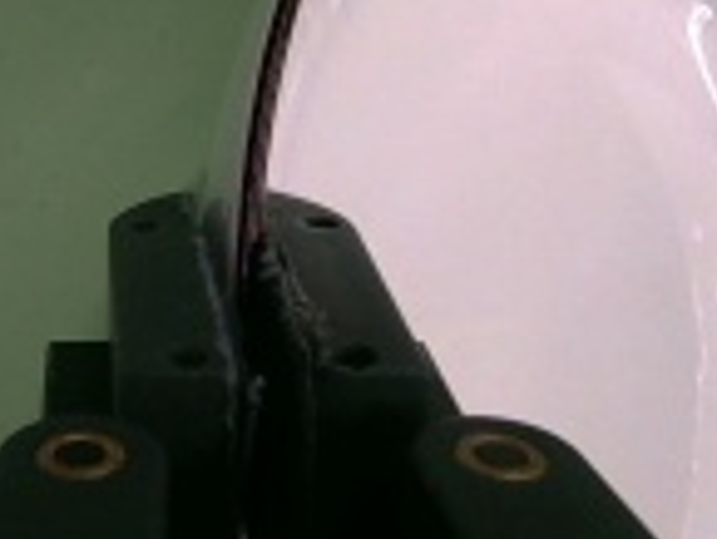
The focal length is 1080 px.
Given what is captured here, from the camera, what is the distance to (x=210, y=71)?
0.171 m

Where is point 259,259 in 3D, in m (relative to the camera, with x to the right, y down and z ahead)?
(-0.009, -0.001, 0.095)

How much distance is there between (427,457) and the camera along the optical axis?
0.243 feet

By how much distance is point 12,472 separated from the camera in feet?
0.219

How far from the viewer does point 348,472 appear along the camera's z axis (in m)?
0.079

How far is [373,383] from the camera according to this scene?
78mm

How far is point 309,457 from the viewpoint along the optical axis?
0.078 metres

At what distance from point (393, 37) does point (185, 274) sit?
8.3 cm

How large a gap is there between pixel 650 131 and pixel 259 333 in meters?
0.126

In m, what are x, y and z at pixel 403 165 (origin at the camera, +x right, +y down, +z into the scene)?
(0.006, -0.016, 0.168)

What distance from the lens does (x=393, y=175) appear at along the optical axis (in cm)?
16.7

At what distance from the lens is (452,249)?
0.175 m

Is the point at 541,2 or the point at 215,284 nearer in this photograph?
the point at 215,284

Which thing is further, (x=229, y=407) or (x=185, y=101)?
(x=185, y=101)

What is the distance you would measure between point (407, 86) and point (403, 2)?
13 mm

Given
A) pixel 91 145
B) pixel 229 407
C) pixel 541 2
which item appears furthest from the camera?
pixel 541 2

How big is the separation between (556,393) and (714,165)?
0.174ft

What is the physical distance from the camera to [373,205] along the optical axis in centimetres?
16.5

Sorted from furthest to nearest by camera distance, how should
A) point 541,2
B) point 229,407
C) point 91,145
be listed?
1. point 541,2
2. point 91,145
3. point 229,407

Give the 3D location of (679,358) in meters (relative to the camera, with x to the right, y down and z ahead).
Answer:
(0.053, 0.015, 0.201)

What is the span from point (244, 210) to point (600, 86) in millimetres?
112

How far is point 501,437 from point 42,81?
103 mm
